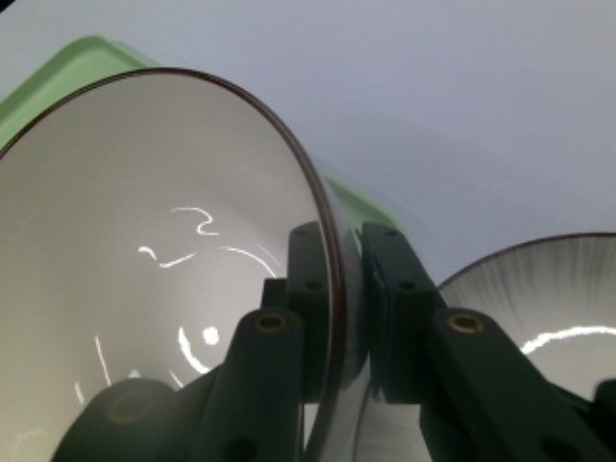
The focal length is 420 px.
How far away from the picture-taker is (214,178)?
0.122 meters

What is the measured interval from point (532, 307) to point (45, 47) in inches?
18.75

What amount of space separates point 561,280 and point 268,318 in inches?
5.93

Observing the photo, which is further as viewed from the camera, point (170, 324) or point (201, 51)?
point (201, 51)

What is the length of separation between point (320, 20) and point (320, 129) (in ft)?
0.343

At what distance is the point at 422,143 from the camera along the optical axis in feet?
0.790

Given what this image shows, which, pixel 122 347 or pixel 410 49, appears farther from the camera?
pixel 410 49

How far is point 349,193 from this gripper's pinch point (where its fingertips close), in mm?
122

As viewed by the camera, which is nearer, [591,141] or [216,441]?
[216,441]

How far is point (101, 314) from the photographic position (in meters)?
0.156

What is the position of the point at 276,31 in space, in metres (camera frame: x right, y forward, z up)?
(-0.024, 0.320, 0.153)

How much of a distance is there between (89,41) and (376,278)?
400mm

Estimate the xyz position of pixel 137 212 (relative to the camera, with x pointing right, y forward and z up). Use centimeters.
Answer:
(-5.7, 14.0, 0.6)

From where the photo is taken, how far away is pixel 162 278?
0.146 m

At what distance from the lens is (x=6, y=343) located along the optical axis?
0.147 meters

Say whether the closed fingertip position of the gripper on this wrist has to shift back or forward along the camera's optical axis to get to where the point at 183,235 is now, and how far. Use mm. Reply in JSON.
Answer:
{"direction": "forward", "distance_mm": 30}

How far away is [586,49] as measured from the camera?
0.237 metres

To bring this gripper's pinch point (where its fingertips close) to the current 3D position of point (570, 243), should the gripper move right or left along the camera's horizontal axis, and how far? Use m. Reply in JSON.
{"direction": "right", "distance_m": 0.096}

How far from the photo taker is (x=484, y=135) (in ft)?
0.760

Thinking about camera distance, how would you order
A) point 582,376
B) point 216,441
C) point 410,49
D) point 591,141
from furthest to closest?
1. point 410,49
2. point 591,141
3. point 582,376
4. point 216,441

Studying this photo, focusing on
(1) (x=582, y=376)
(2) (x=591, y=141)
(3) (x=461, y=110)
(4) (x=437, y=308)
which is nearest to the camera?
(4) (x=437, y=308)

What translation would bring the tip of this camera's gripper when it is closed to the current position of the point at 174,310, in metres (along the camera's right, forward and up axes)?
(-0.054, 0.032, -0.021)

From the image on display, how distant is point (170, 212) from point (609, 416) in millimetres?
124

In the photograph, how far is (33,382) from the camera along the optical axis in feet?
0.478

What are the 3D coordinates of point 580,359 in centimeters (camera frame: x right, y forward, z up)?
(10.9, 16.7, -5.1)

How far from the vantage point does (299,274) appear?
0.076 metres

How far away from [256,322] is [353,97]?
230 mm
